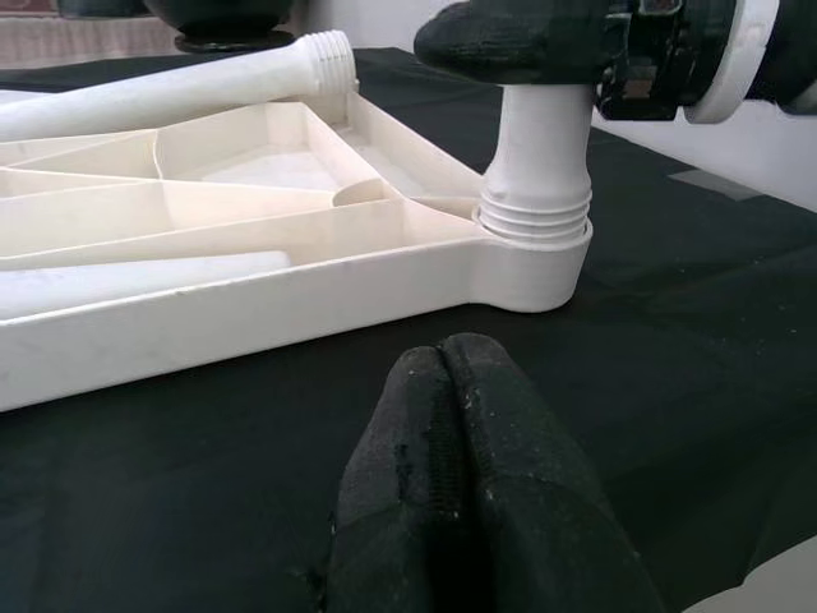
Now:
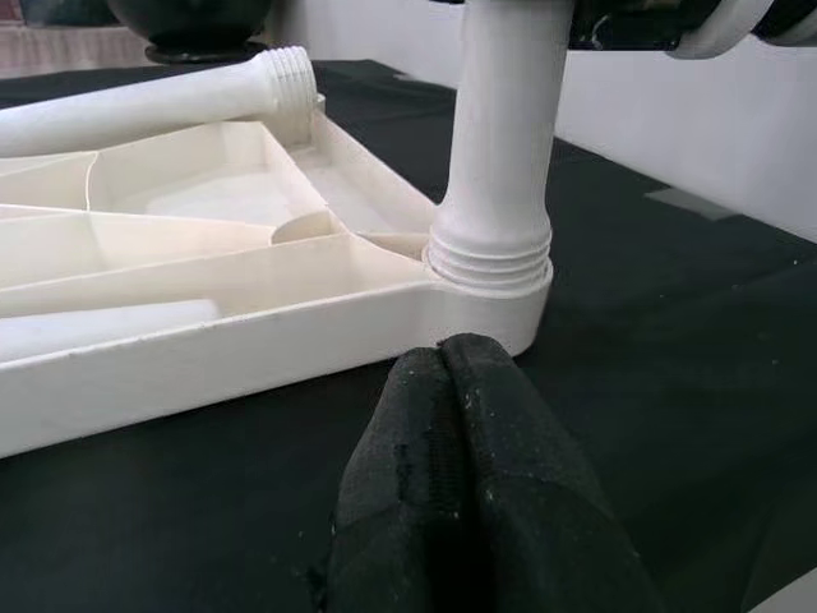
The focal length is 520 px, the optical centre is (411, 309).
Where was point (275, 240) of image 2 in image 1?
[336, 203]
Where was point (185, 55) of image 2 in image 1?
[213, 44]
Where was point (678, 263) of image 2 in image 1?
[703, 239]
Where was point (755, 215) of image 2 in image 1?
[778, 194]
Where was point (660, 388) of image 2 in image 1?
[687, 347]
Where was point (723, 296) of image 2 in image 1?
[746, 269]
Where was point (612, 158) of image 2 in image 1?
[637, 142]
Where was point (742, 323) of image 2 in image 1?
[765, 292]
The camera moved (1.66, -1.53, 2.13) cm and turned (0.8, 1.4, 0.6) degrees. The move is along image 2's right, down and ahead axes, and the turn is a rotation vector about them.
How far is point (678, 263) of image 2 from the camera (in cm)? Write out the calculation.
In image 1: (703, 239)
Lens distortion: small
Corrected for the turn = (703, 239) rotated by (-0.8, -1.4, -0.6) degrees = (685, 244)
Shift in y = 244 - 263 = -19 px
Pixels from centre = 244 - 309 = -65 px
Depth = (focal length · move down - pixels from centre · move ahead) / shift = (520 · (-1.53) - (-65) · 2.13) / (-19) = (-795.6 - (-138.45)) / (-19) = -657.15 / (-19) = 34.6 cm
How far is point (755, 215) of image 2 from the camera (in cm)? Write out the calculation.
In image 1: (778, 194)
Lens distortion: small
Corrected for the turn = (778, 194) rotated by (-0.8, -1.4, -0.6) degrees = (757, 200)
Shift in y = 200 - 215 = -15 px
Pixels from centre = 200 - 309 = -109 px
Depth = (focal length · move down - pixels from centre · move ahead) / shift = (520 · (-1.53) - (-109) · 2.13) / (-15) = (-795.6 - (-232.17)) / (-15) = -563.43 / (-15) = 37.6 cm
